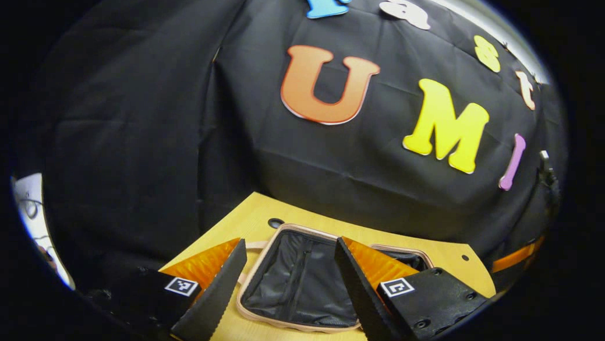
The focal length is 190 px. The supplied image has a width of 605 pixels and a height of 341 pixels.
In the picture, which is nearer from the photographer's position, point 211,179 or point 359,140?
point 359,140

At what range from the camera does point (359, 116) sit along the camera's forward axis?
53.9 centimetres

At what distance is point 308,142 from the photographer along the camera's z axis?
1.922 feet

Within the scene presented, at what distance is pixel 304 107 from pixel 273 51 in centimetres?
26.9

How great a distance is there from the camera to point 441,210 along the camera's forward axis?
21.73 inches

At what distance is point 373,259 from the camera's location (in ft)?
0.34

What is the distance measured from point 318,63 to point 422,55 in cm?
39.5

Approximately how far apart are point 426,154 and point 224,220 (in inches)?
26.05

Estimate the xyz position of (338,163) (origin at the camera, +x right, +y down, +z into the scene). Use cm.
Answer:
(11.7, -2.5, 58.6)

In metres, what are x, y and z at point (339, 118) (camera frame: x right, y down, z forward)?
(0.118, -0.186, 0.550)

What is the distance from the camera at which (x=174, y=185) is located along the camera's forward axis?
55.3 centimetres

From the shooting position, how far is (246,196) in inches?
27.18

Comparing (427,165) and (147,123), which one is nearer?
(147,123)

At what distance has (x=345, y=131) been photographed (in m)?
0.56

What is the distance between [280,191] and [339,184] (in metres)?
0.21

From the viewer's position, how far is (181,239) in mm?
610

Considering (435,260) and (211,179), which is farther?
(211,179)

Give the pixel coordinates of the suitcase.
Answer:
[274,322]
